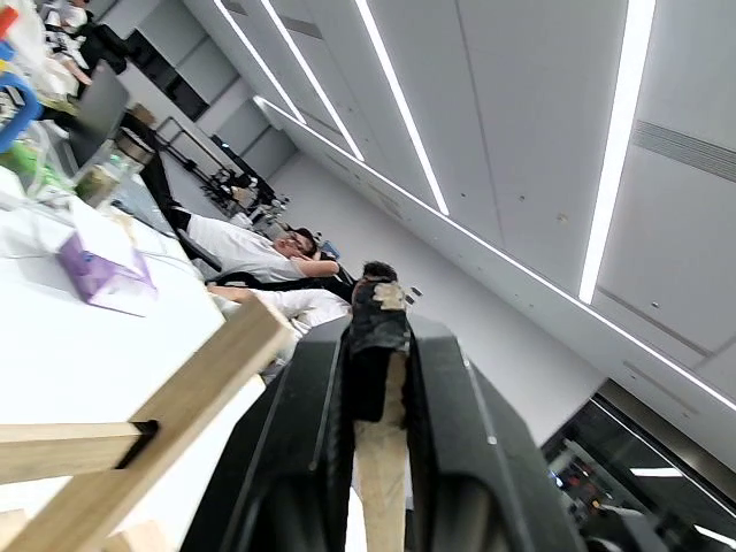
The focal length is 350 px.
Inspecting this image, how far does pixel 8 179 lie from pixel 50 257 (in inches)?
5.60

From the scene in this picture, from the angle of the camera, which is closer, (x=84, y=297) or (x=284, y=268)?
(x=84, y=297)

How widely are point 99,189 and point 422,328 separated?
817 mm

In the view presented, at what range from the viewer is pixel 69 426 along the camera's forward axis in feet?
0.528

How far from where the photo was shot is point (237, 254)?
5.366 feet

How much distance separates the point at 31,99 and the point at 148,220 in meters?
0.565

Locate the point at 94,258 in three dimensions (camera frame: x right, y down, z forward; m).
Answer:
(-0.397, -0.062, 0.493)

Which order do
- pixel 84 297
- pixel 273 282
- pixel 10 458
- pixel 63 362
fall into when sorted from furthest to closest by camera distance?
pixel 273 282, pixel 84 297, pixel 63 362, pixel 10 458

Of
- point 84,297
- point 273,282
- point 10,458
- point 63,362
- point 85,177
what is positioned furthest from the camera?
point 273,282

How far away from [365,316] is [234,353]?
0.162 m

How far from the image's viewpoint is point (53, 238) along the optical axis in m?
0.539

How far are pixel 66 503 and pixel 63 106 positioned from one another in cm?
128.3

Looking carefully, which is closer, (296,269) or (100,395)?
(100,395)

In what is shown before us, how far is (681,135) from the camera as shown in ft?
6.154

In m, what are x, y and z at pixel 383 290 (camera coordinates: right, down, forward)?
(0.002, -0.003, 0.086)

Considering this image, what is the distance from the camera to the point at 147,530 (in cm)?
27.9

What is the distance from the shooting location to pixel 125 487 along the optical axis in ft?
0.622

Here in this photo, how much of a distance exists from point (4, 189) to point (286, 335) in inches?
22.60

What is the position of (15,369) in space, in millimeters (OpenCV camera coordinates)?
(-335, 63, 320)

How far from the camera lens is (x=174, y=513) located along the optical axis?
0.333 m

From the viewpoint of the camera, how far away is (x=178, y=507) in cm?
34.2

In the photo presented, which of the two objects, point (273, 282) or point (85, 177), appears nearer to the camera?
point (85, 177)

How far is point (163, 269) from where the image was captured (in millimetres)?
767
